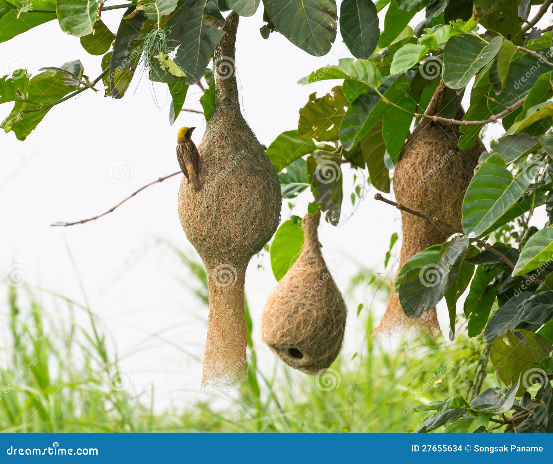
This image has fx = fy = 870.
real distance the weaver bird at <188, 156> to the leaf at <125, 53> ... 0.3 metres
the leaf at <125, 53> / the weaver bird at <188, 156> larger ... The leaf
depth reading for the weaver bird at <188, 156> ... 1.9 metres
the leaf at <125, 53> distance from lens ... 1.7 metres
